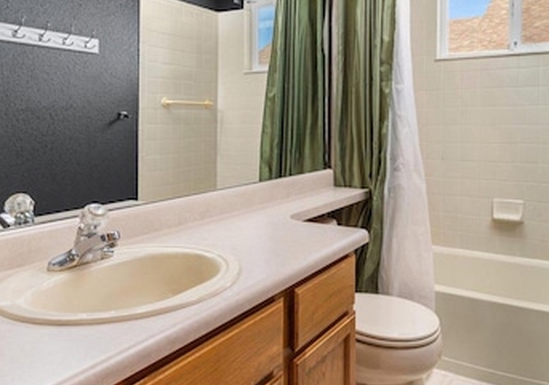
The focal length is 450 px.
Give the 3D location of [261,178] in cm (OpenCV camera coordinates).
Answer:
(-5, -7, 200)

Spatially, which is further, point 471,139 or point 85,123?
point 471,139

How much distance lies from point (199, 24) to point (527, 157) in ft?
6.42

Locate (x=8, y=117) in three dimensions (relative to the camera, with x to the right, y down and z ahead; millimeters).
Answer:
(-641, -190, 1163)

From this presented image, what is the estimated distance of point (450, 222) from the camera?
2.76 meters

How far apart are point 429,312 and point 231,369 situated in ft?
3.44

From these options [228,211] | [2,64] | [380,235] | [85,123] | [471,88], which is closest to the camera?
[2,64]

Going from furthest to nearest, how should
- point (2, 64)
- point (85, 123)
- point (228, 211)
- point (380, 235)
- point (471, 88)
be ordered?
point (471, 88)
point (380, 235)
point (228, 211)
point (85, 123)
point (2, 64)

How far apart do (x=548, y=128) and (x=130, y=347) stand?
2482 mm

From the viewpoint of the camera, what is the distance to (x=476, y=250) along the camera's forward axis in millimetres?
2684

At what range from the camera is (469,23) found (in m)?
2.58

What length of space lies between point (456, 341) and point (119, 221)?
1.66 metres

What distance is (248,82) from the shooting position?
75.5 inches

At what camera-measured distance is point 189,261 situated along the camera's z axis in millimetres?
1209

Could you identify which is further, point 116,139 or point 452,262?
point 452,262

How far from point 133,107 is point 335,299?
2.81 feet

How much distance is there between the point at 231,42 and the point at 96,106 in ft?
2.16

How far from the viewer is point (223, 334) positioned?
93 centimetres

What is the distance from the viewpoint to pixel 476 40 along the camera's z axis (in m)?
2.56

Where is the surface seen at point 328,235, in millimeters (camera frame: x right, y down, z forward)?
(170, 125, 1378)

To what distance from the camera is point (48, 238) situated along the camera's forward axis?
121 centimetres

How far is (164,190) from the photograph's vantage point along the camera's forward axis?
156cm
